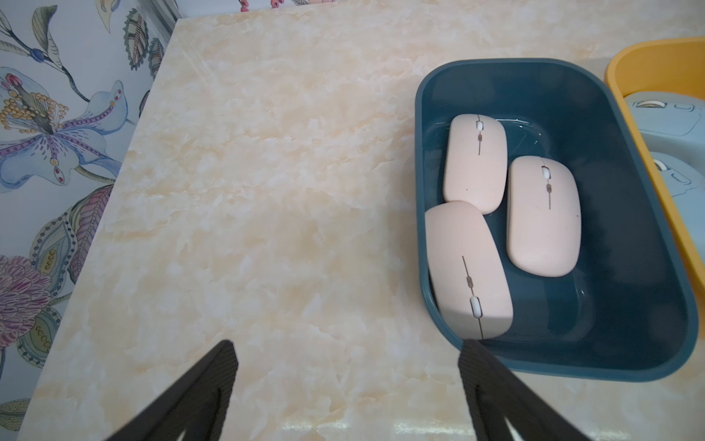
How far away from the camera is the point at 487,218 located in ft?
0.82

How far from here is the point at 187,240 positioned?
0.27 meters

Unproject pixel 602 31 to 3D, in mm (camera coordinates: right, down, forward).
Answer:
(331, -225, 323)

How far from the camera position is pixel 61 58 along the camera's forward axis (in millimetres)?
297

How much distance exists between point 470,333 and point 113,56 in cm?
55.7

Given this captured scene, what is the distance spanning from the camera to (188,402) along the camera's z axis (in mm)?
69

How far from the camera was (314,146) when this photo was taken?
29.9 centimetres

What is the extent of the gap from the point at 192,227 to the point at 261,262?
0.309 feet

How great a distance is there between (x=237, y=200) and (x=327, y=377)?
0.639ft

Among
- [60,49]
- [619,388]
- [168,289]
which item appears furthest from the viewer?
[60,49]

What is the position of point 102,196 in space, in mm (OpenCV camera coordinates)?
(-338, -24, 337)

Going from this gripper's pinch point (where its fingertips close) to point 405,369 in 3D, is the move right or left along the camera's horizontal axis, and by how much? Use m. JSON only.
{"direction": "right", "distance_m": 0.047}

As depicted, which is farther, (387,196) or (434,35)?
(434,35)

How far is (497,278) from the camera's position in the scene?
201 millimetres

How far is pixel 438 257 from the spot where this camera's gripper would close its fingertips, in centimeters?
14.2

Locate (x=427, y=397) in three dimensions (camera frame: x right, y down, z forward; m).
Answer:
(0.062, 0.136, 0.197)

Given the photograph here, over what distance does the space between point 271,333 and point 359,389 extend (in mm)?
89

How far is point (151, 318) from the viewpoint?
0.24 m

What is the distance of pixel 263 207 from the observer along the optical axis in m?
0.28

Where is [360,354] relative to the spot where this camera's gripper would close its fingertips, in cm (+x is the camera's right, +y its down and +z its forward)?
(0.9, 6.2, 11.8)

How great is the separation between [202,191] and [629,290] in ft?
1.32

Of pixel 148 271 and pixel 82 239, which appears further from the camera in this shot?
pixel 82 239

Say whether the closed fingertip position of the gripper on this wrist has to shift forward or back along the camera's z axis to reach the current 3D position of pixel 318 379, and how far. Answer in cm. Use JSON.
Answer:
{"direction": "forward", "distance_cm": 11.4}

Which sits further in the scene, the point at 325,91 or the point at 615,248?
the point at 325,91

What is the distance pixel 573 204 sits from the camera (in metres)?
0.22

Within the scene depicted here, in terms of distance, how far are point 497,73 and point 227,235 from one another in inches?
12.63

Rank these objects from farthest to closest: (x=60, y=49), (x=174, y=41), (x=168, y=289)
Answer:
(x=174, y=41) > (x=60, y=49) > (x=168, y=289)
